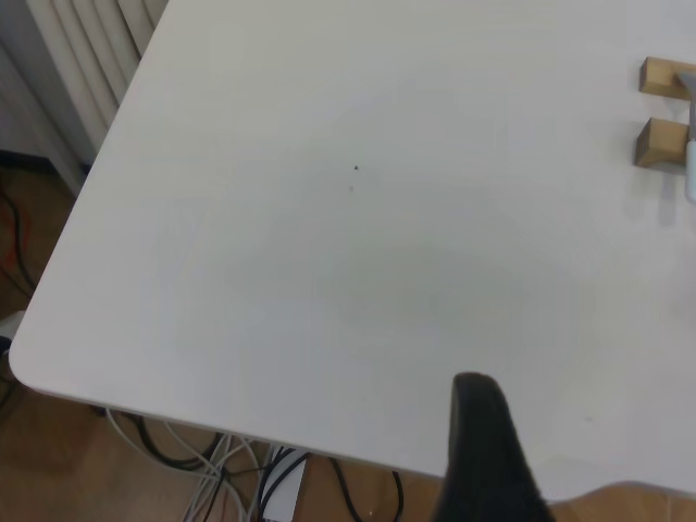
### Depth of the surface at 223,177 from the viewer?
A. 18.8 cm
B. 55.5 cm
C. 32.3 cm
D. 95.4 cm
B. 55.5 cm

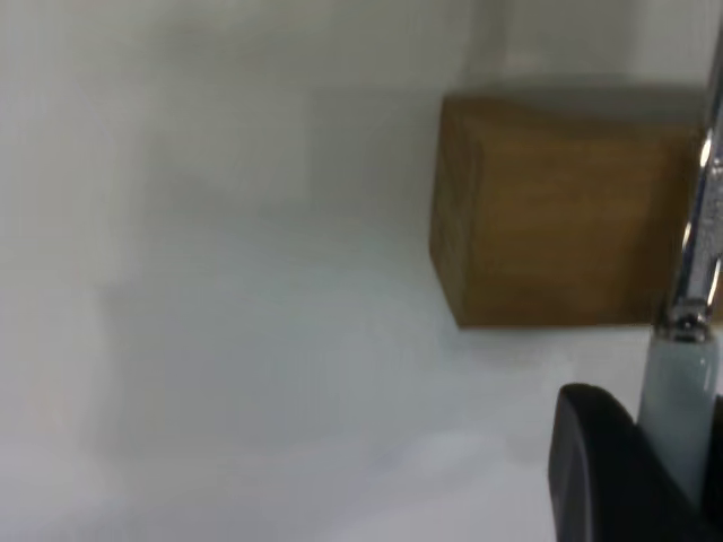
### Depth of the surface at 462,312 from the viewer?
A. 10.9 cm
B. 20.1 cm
A. 10.9 cm

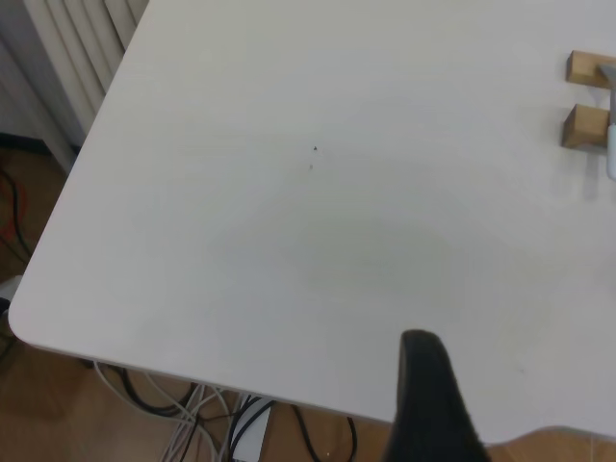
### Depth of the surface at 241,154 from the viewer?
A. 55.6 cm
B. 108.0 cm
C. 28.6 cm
A. 55.6 cm

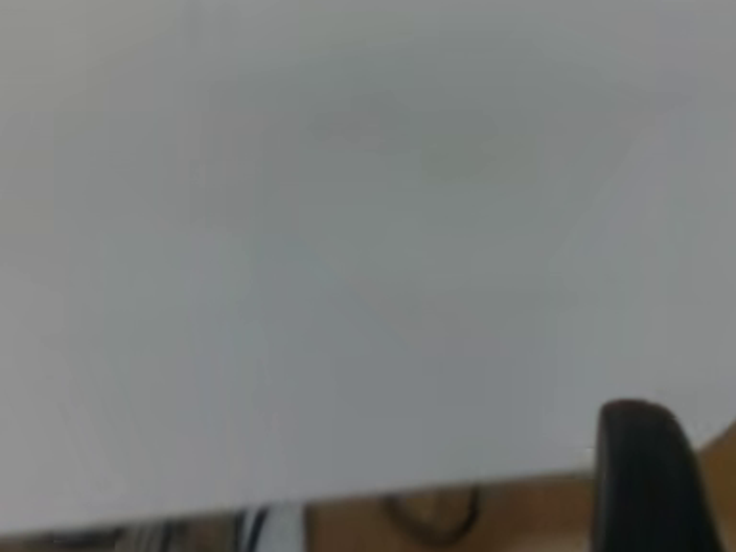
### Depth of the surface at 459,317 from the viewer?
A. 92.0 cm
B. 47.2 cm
B. 47.2 cm

